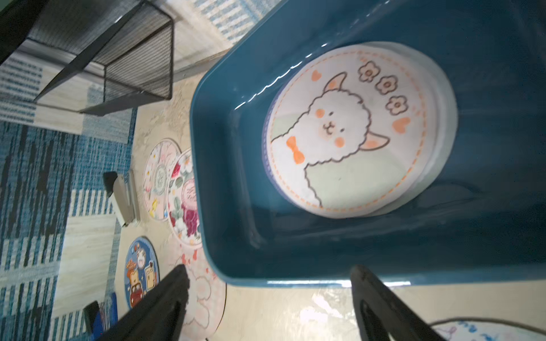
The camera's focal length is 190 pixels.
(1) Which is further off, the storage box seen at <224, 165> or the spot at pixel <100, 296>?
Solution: Probably the spot at pixel <100, 296>.
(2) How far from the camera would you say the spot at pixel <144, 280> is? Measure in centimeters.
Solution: That's 44.9 centimeters.
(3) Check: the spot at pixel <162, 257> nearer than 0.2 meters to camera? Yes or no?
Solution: No
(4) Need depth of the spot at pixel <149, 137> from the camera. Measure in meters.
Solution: It's roughly 0.510 meters from the lens.
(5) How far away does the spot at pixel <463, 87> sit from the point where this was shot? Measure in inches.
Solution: Roughly 6.7 inches from the viewpoint.
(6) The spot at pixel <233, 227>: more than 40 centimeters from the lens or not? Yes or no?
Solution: No
